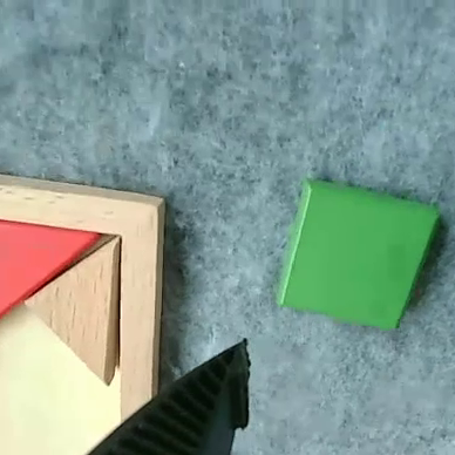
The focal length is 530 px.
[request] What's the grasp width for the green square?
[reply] Maybe 3.5 cm.
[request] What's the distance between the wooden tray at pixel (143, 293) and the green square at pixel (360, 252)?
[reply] I'd say 6.0 cm.
